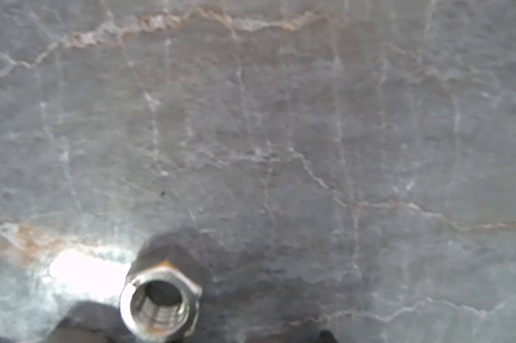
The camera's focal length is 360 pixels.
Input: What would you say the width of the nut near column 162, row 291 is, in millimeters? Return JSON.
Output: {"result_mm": 18}
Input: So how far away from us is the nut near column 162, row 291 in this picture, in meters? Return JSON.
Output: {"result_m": 0.09}
